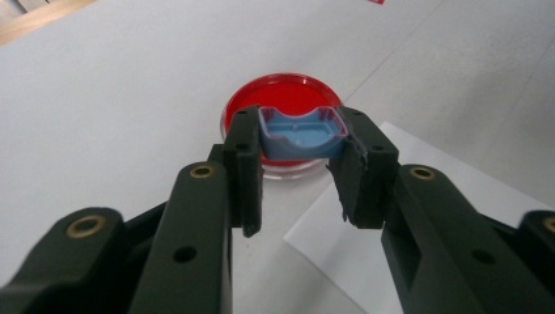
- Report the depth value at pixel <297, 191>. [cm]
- 16.3 centimetres
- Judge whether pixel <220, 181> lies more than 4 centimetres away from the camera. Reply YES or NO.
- YES
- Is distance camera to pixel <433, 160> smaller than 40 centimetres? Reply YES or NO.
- YES
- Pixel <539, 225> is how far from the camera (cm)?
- 6.0 centimetres
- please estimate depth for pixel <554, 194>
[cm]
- 15.4 centimetres
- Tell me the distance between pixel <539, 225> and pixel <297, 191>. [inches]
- 4.4 inches
